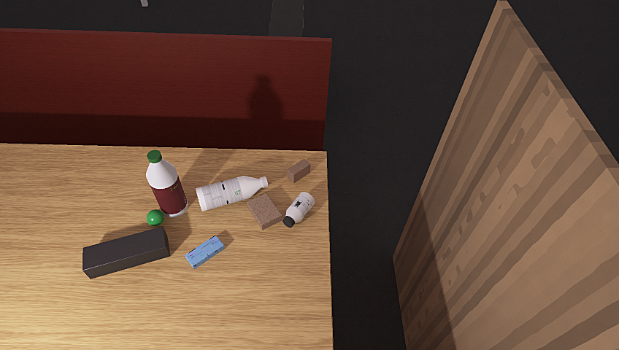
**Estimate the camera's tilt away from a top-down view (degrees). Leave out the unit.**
40

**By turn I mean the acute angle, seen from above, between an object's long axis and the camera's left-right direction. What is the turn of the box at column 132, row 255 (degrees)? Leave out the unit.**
20

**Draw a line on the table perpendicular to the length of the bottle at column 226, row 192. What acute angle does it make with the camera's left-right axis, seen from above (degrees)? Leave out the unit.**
67

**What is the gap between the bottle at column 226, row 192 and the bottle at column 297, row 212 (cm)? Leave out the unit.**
9

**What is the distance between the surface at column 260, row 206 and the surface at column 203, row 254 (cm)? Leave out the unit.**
19

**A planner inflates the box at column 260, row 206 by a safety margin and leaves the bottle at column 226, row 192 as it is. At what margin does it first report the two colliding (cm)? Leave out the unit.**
1

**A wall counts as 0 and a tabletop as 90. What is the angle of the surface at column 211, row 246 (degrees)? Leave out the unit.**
90

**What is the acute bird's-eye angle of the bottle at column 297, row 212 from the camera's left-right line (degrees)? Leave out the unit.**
58

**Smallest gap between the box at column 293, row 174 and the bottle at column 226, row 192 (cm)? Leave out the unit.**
7

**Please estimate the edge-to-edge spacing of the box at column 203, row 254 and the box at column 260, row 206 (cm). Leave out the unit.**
10

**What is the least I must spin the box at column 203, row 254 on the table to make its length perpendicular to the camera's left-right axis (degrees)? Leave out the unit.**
46

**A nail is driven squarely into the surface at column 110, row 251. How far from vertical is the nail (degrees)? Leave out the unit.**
0

